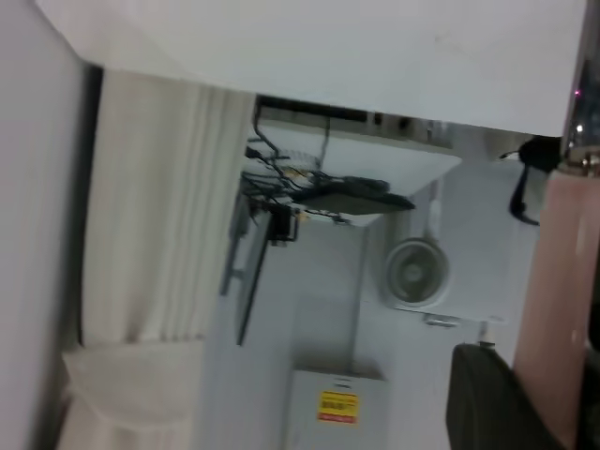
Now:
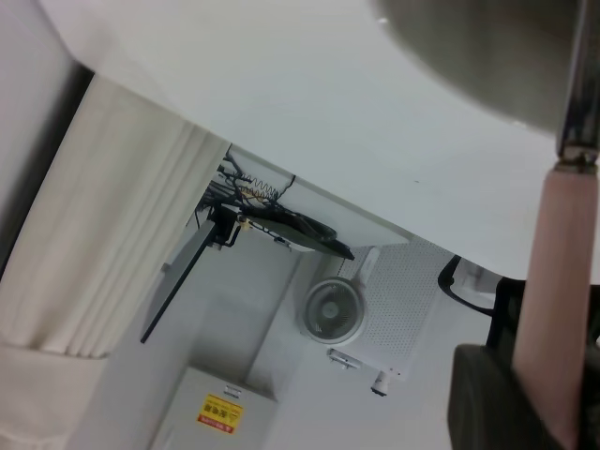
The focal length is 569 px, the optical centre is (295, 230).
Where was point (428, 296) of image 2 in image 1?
[506, 231]
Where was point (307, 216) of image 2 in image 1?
[354, 175]
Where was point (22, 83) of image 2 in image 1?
[42, 89]
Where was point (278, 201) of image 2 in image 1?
[322, 169]
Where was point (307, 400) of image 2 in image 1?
[417, 371]
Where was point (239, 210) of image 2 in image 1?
[290, 199]
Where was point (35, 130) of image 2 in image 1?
[69, 139]
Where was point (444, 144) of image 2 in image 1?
out of view
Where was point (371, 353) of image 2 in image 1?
[466, 305]
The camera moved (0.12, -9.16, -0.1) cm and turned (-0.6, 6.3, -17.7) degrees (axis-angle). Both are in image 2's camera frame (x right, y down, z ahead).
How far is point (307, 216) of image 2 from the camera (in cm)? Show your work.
Match in image 1: (354, 175)
Lens distortion: small
Corrected for the turn = (354, 175) rotated by (0.6, -6.3, 17.7) degrees = (307, 180)
Shift in y = 180 - 216 = -36 px
Pixels from centre = 180 - 230 = -50 px
Depth = (focal length × move down - pixels from centre × move ahead) / shift = (569 × (-9.16) - (-50) × (-0.1)) / (-36) = (-5212.04 - 5) / (-36) = -5217.04 / (-36) = 144.9 cm
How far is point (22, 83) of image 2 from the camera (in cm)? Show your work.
Match in image 1: (42, 89)
Lens distortion: small
Corrected for the turn = (42, 89) rotated by (0.6, -6.3, 17.7) degrees = (23, -9)
Shift in y = -9 - 83 = -92 px
Pixels from centre = -9 - 230 = -239 px
Depth = (focal length × move down - pixels from centre × move ahead) / shift = (569 × (-9.16) - (-239) × (-0.1)) / (-92) = (-5212.04 - 23.9) / (-92) = -5235.94 / (-92) = 56.9 cm
